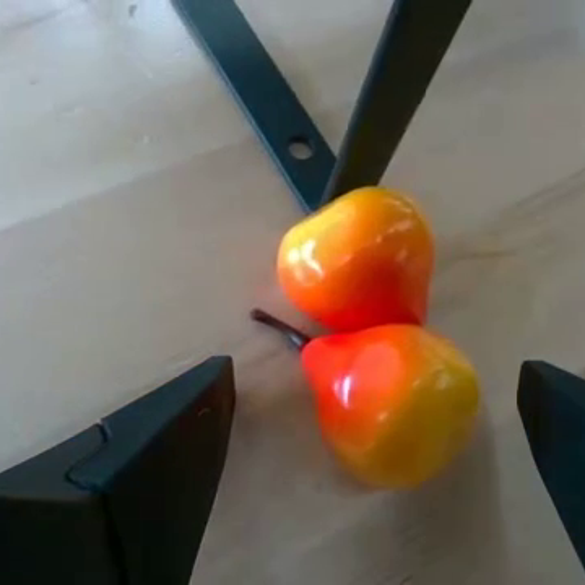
Where is the small orange-yellow pear-shaped toy fruit at pixel (356, 252) vertically relative to where my hand is pointing, in the wrist camera image, in centimetres? A rough figure will do.
Answer:
3 up
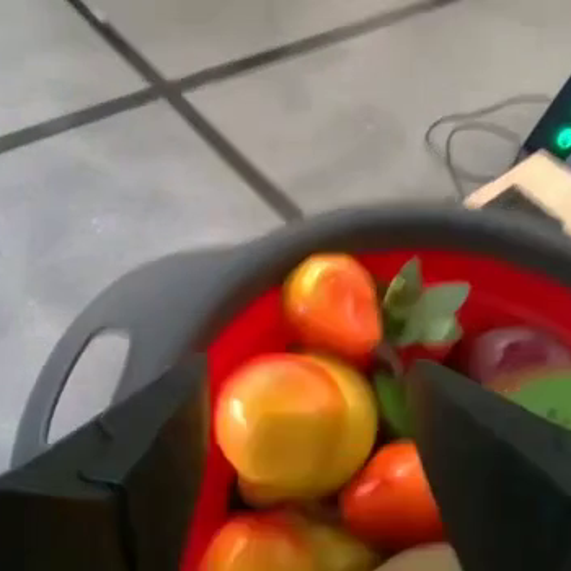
Where is the yellow-orange round fruit at pixel (256, 553) vertically relative to where my hand is pointing, in the wrist camera image, in centimetres? A rough figure will do.
Answer:
5 down
